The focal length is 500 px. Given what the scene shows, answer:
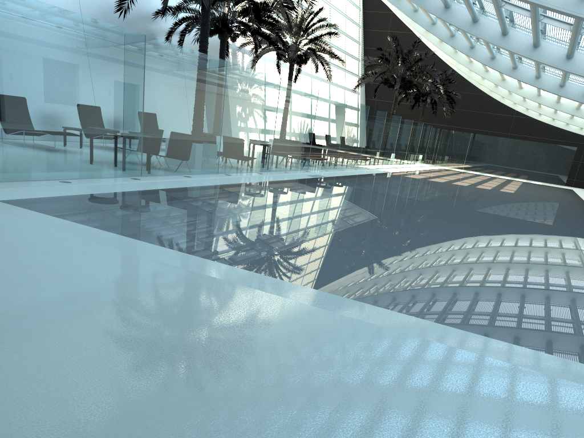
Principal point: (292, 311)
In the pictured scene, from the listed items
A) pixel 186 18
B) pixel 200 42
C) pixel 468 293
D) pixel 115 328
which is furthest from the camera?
pixel 186 18

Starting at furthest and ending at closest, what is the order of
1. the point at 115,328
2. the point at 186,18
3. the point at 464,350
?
1. the point at 186,18
2. the point at 464,350
3. the point at 115,328

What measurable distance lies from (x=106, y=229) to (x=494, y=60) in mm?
19553

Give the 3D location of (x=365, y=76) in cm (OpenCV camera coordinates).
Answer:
(425, -1367, 2887)

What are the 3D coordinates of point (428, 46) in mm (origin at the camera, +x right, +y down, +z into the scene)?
(10149, -19777, 37100)

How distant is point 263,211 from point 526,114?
3468 cm

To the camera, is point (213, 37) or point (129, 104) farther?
point (213, 37)

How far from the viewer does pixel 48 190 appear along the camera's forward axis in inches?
306

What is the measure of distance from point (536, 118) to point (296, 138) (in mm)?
26863

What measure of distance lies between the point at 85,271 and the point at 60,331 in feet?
4.18

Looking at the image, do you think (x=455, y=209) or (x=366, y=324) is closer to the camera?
(x=366, y=324)

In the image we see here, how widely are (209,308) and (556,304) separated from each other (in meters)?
4.04

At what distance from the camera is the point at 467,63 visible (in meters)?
25.7

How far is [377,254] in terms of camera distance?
22.2ft

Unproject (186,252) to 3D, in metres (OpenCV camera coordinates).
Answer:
(-1.18, -0.66, 5.56)

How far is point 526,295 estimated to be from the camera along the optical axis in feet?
19.1

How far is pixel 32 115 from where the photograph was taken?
7.86m

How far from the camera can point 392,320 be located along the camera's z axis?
4334mm

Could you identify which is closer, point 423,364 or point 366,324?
point 423,364

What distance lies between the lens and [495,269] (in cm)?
691

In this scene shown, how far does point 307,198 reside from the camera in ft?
36.6

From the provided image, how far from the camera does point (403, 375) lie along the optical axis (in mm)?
3288

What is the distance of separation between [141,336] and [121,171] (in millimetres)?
7575
